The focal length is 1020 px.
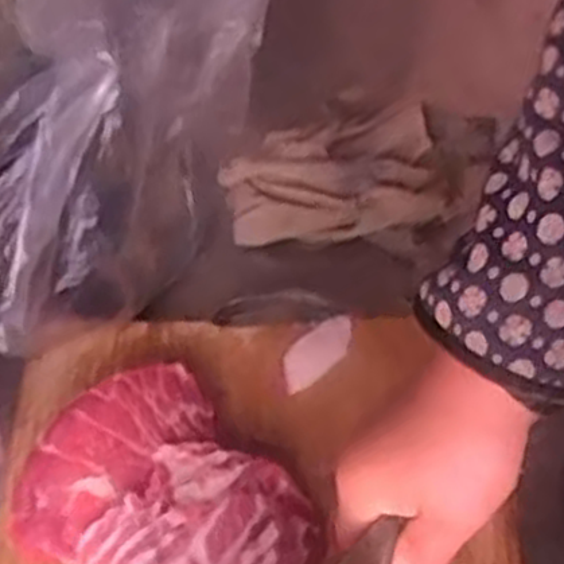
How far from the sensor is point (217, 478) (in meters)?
0.561

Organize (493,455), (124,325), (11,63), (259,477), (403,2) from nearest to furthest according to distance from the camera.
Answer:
(493,455), (259,477), (124,325), (11,63), (403,2)

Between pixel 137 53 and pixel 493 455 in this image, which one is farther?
pixel 137 53

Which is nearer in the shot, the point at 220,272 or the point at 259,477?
the point at 259,477

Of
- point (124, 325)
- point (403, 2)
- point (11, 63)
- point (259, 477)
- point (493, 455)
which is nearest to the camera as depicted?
point (493, 455)

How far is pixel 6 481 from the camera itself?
1.971ft

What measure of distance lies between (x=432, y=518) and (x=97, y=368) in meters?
0.275

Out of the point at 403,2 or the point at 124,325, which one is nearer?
the point at 124,325

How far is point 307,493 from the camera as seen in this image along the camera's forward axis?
58.2 centimetres

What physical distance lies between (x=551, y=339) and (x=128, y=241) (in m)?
0.309

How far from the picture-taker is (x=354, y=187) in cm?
67.7

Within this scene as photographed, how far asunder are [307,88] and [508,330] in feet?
1.357

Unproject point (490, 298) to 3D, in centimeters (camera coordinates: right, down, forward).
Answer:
(8.4, 0.7, 40.8)

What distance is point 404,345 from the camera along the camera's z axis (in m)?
0.610

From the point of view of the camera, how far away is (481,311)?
409 millimetres

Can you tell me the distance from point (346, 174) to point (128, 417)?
8.66 inches

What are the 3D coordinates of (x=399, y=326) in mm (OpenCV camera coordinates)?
(72, 27, 618)

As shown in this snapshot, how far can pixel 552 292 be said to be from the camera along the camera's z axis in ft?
1.320

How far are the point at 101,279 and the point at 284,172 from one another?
0.144 metres

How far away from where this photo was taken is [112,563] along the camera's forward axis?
54.0 cm

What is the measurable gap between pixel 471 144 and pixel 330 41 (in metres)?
0.149

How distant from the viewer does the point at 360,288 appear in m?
0.669

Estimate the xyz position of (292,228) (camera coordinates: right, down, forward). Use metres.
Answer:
(0.008, -0.035, 0.679)
